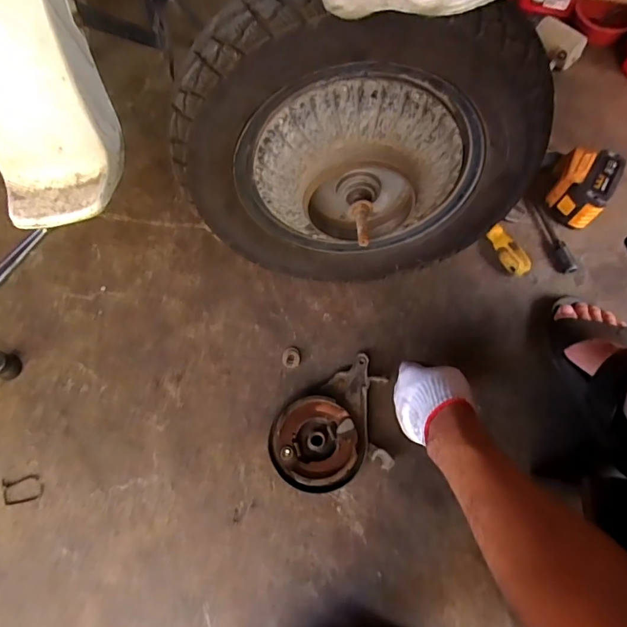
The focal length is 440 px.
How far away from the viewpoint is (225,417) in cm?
58.5

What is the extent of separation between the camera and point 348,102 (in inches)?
15.83

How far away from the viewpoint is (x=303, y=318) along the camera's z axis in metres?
0.65

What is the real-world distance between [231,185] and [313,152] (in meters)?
0.10

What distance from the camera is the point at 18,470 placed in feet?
1.88

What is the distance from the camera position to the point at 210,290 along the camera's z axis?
0.67m

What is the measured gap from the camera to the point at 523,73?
14.52 inches

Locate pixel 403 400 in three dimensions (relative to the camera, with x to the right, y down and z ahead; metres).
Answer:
(0.099, 0.095, 0.482)

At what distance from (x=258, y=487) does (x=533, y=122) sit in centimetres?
50.8

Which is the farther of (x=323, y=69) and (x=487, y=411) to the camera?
(x=487, y=411)

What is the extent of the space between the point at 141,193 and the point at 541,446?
0.73 metres

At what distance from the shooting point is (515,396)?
23.44 inches

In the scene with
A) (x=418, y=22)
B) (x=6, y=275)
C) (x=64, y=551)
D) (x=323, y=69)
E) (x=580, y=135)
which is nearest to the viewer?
(x=418, y=22)

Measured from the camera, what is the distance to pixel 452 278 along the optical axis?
69.2cm

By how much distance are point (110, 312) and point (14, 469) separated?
23.6 cm

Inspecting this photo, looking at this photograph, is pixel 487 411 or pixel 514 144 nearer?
pixel 514 144

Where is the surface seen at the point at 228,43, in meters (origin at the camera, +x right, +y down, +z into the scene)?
(-0.068, -0.217, 0.351)

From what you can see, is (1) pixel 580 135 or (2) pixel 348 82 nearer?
(2) pixel 348 82

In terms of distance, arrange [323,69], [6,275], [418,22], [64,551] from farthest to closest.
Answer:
[6,275] > [64,551] > [323,69] > [418,22]

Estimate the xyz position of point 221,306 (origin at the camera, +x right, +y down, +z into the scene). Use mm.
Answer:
(-138, -10, 664)

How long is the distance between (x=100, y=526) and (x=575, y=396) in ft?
2.06

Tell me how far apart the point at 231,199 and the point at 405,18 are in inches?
10.09

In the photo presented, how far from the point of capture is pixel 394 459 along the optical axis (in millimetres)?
568
